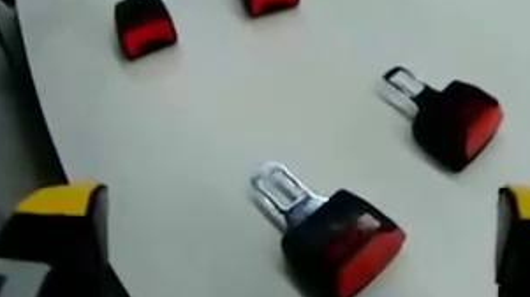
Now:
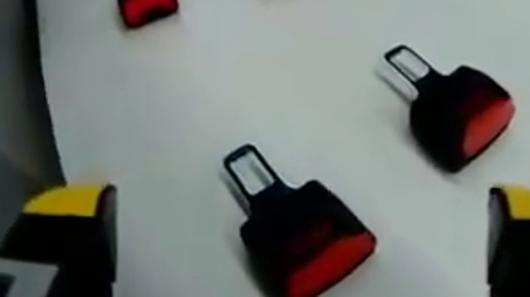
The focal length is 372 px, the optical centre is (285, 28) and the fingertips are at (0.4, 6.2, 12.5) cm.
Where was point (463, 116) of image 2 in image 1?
[463, 124]
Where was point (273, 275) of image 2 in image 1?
[317, 278]
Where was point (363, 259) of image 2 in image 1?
[394, 255]
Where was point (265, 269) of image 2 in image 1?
[306, 275]
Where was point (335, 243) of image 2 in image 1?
[371, 242]
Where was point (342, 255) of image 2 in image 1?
[378, 252]
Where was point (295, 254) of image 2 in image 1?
[339, 255]
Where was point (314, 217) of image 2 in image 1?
[348, 221]
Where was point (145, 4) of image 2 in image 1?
[144, 36]
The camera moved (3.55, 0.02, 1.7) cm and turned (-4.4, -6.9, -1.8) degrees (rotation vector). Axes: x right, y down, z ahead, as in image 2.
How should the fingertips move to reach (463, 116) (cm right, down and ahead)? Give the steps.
Same point in image 1: (463, 124)
Lens distortion: significant, but it mostly cancels in the depth
Without the rotation = (463, 124) rotated by (4.4, 6.9, 1.8) degrees = (515, 106)
Shift in x = 515 - 463 = 52 px
Pixels from centre = 515 - 285 = 230 px
Depth = (focal length * move right - pixels from centre * move ahead) / shift = (372 * 3.55 - 230 * 1.7) / 52 = (1320.6 - 391) / 52 = 929.6 / 52 = 17.9 cm
Right of the camera ≈ 9.5 cm
Down from the camera ≈ 4.7 cm
Offset = (right, down, depth) - fingertips = (9.5, 4.7, 17.9) - (0.4, 6.2, 12.5) = (9.1, -1.5, 5.4) cm
Between the fingers? no
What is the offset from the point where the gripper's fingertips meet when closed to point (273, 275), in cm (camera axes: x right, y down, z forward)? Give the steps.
Same point in image 1: (317, 278)
Lens distortion: too large to triangulate
Depth by eye ≈ 13.4 cm
Right of the camera ≈ -0.5 cm
Down from the camera ≈ 10.6 cm
Offset = (right, down, depth) - fingertips = (-0.5, 10.6, 13.4) - (0.4, 6.2, 12.5) = (-0.9, 4.4, 0.9) cm
Between the fingers? no
